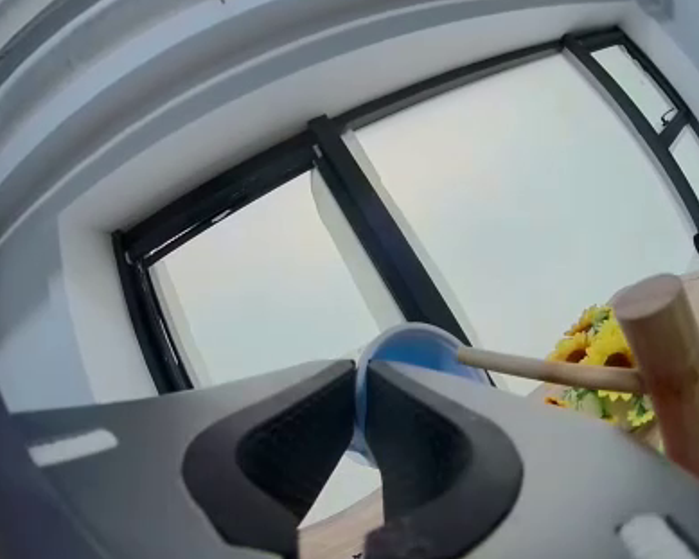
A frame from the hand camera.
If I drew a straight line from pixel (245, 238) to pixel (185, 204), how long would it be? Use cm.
27.7

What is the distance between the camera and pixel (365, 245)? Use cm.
88.0

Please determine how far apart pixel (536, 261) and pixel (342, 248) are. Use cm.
73.9

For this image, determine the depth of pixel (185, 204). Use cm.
91.9

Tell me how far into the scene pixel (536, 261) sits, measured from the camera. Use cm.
90.5

